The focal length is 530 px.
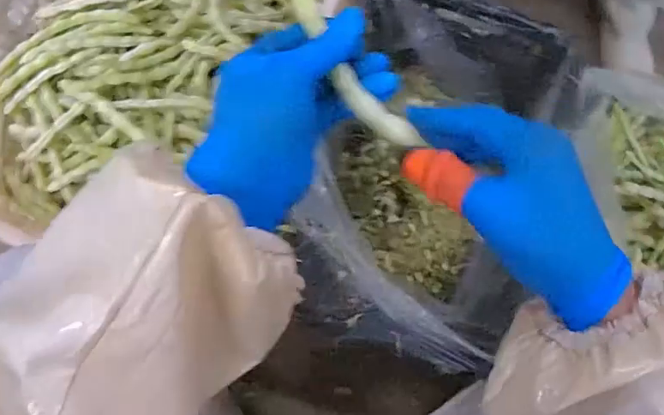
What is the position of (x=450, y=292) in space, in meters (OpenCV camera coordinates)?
(0.155, 0.108, 0.666)

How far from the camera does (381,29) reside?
60.5 centimetres

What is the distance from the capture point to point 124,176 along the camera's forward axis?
21.3 cm

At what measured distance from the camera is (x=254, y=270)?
8.98 inches

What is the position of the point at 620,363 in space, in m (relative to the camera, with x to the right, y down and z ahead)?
(0.130, 0.065, 0.201)

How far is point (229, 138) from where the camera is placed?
0.249 metres

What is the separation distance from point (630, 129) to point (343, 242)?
51.3cm

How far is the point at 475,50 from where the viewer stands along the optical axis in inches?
25.30

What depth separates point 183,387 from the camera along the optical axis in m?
0.232

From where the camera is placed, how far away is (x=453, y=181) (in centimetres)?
26.5

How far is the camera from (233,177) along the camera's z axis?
0.796 ft

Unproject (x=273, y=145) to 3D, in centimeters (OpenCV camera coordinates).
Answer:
(-2.9, -3.0, 25.5)

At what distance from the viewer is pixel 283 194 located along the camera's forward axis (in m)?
0.264
